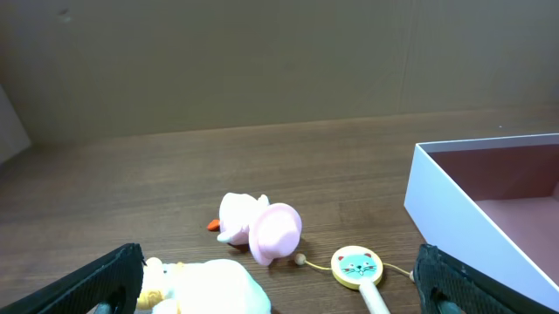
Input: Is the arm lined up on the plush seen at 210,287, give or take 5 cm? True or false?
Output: false
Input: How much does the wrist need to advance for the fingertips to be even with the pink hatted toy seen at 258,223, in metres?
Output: roughly 0.152 m
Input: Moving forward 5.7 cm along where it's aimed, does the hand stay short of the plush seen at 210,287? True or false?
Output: true
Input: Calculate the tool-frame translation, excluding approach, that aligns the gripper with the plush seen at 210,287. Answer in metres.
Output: left: 0.051 m, then down: 0.107 m
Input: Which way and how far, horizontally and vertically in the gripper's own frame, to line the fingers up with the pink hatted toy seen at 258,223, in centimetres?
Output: left: 2.1 cm, then down: 10.9 cm
